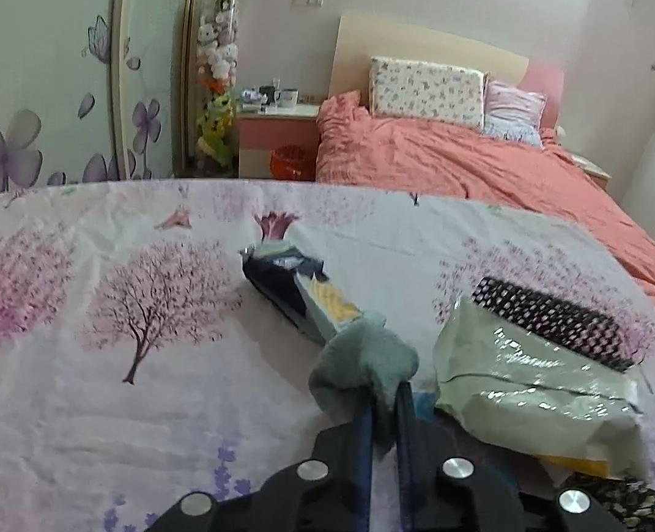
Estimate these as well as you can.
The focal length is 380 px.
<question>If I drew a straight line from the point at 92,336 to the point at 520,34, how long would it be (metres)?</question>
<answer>Around 2.60 metres.</answer>
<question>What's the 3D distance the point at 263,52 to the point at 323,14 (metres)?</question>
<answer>Around 0.40 metres.</answer>
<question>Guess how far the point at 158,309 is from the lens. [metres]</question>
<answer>Around 0.25 metres.</answer>
